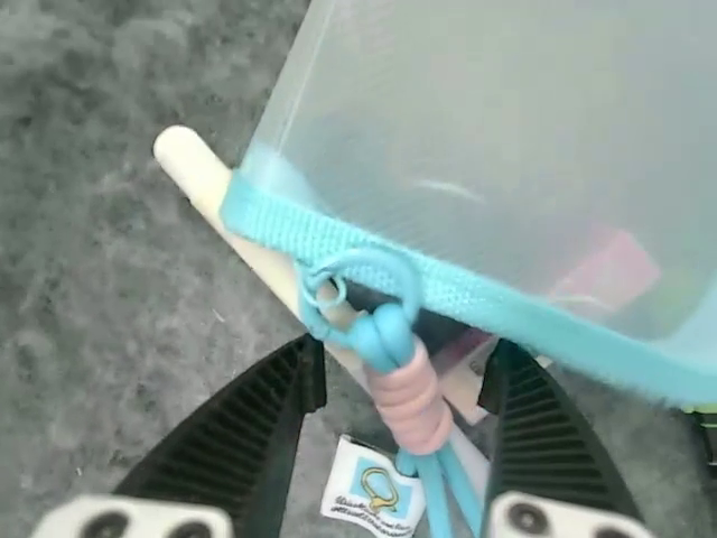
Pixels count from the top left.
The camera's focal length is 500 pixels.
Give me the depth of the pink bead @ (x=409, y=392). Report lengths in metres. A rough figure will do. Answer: 0.12
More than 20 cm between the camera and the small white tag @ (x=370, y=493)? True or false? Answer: false
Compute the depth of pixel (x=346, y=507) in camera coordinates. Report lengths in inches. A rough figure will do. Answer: 6
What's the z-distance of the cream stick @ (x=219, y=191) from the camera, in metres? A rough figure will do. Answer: 0.12
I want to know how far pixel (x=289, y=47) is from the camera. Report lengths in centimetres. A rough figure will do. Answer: 12
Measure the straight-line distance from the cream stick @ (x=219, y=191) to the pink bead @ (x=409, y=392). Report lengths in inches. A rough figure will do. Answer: 3
